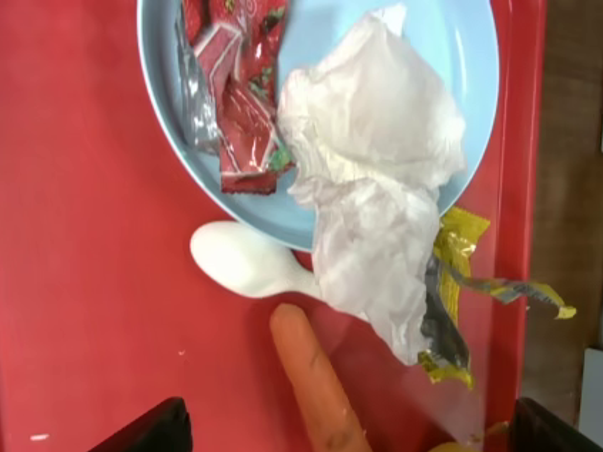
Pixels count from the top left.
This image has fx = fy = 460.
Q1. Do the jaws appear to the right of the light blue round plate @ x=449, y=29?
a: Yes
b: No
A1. b: No

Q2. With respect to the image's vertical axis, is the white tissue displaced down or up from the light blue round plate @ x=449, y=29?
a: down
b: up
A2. a: down

